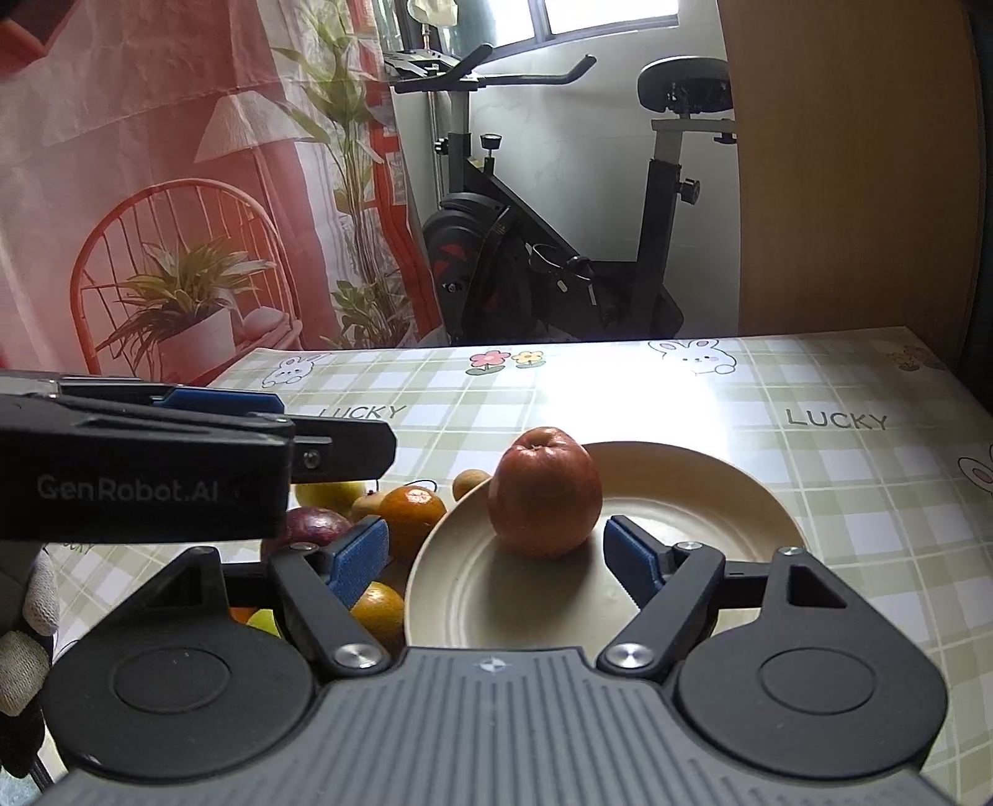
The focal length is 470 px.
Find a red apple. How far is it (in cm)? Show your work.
Position in the image: (545, 493)
Edge pixels: (517, 551), (573, 439)
Size in pixels = sqrt((573 - 517)**2 + (551 - 439)**2) = 125 px
Real size ~ 6.3 cm
Distance = focal length * real size / size in pixels = 470 * 6.3 / 125 = 23.7 cm
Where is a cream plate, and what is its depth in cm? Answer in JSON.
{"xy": [733, 490], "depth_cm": 22.7}
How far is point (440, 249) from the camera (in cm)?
130.4
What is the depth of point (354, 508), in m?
0.280
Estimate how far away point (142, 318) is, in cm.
56.9
